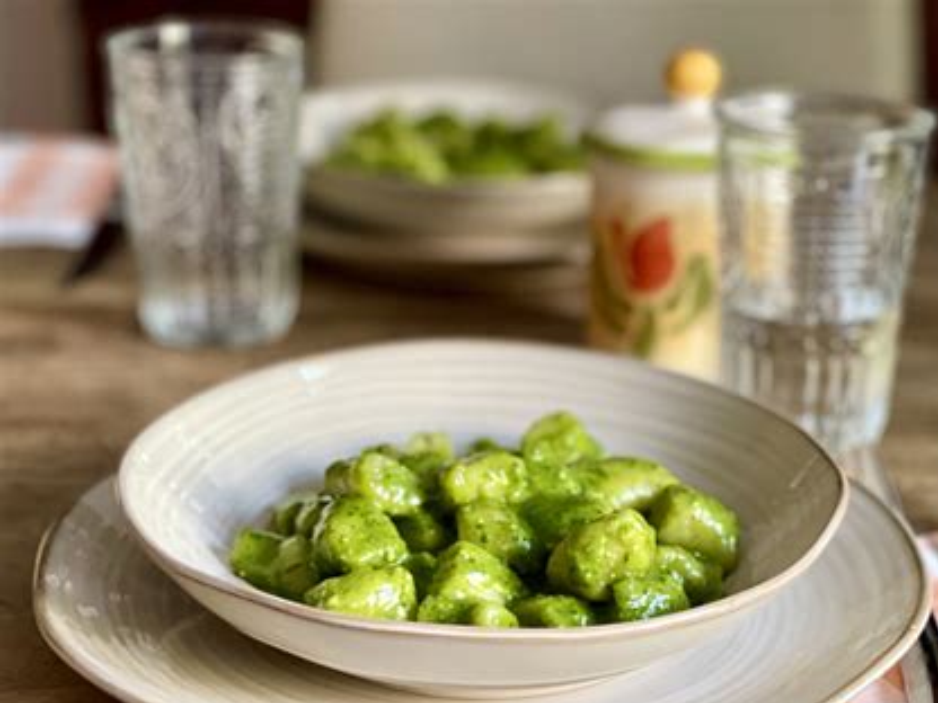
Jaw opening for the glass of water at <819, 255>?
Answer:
Best guess: 2.8 inches.
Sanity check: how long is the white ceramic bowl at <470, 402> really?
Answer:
It measures roughly 9.4 inches.
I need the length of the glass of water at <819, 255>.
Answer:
It's about 5.1 inches long.
